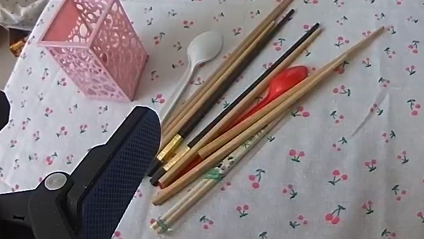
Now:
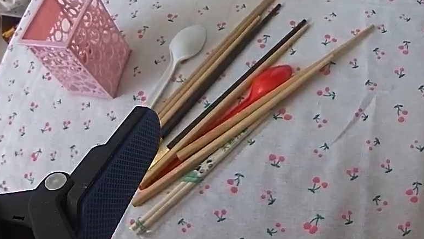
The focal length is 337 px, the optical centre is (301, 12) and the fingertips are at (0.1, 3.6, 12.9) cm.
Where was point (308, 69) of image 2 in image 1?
[323, 69]
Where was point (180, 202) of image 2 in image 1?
[202, 199]
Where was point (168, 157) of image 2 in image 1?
[189, 155]
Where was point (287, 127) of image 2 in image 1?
[305, 124]
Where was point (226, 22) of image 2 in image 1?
[241, 27]
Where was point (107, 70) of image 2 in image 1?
[126, 74]
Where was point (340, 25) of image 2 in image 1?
[351, 28]
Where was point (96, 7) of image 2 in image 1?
[116, 12]
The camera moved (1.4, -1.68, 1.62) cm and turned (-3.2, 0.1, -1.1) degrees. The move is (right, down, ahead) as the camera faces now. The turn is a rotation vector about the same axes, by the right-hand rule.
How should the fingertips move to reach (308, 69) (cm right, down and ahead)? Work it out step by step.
Match in image 1: (323, 69)
Lens distortion: small
With the camera's turn undone = (323, 69) rotated by (3.2, -0.1, 1.1) degrees = (321, 50)
Disparity in y = 50 - 69 = -19 px
Pixels from centre = 50 - 12 = 38 px
Depth = (focal length · move down - pixels from centre · move ahead) / disparity = (337 · (-1.68) - 38 · 1.62) / (-19) = (-566.16 - 61.56) / (-19) = -627.72 / (-19) = 33.0 cm
Right of the camera = (x - centre x) · depth / focal length = (308 - 301) · 33.0 / 337 = 0.7 cm
Down from the camera = (y - centre y) · depth / focal length = (69 - 12) · 33.0 / 337 = 5.6 cm
Offset = (right, down, depth) - fingertips = (0.7, 5.6, 33.0) - (0.1, 3.6, 12.9) = (0.6, 2.0, 20.1) cm
Would the fingertips close on that exact spot? no
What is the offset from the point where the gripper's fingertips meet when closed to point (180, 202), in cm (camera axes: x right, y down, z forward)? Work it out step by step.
Match in image 1: (202, 199)
Lens distortion: too large to triangulate
Estimated depth ≈ 24.3 cm
Right of the camera ≈ -10.4 cm
Down from the camera ≈ 16.3 cm
Offset = (right, down, depth) - fingertips = (-10.4, 16.3, 24.3) - (0.1, 3.6, 12.9) = (-10.5, 12.7, 11.4) cm
Would the fingertips close on that exact spot? no
